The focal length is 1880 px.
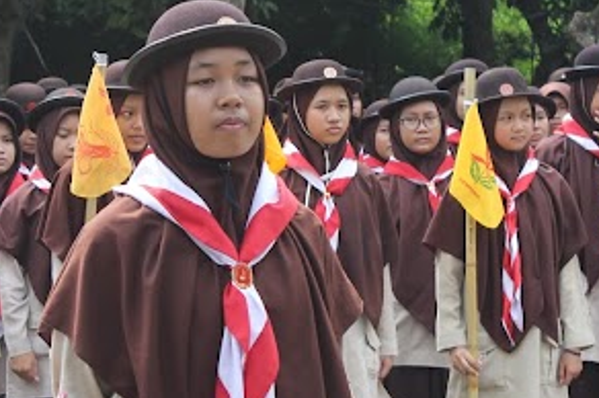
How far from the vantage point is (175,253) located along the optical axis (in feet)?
13.2

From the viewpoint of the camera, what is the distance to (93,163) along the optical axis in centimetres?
706

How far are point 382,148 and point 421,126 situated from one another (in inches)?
75.7

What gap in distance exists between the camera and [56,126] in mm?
9237

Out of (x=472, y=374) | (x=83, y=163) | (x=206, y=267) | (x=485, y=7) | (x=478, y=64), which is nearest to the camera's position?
(x=206, y=267)

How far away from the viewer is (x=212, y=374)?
401cm

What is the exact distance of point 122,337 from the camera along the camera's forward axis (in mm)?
4011

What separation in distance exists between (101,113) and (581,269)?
139 inches

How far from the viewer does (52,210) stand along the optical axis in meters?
8.36

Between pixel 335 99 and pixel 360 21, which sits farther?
pixel 360 21

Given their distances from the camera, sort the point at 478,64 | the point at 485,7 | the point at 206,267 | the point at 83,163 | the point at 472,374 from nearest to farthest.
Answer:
the point at 206,267
the point at 83,163
the point at 472,374
the point at 478,64
the point at 485,7

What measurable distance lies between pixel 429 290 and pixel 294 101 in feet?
4.66

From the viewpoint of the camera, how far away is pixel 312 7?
1787 cm

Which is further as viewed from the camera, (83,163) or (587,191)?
(587,191)

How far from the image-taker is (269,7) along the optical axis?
15.1 metres

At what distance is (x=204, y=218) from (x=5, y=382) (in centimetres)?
609

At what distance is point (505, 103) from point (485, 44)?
31.3ft

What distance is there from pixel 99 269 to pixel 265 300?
365 mm

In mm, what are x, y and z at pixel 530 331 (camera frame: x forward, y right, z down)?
(8690, 1061, 609)

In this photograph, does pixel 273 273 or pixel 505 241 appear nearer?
pixel 273 273

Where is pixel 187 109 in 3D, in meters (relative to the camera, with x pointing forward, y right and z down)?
(4.07, -0.24, -0.19)

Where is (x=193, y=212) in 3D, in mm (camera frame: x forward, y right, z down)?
(4006, -225, 28)

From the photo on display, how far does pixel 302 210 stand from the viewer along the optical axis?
4257mm
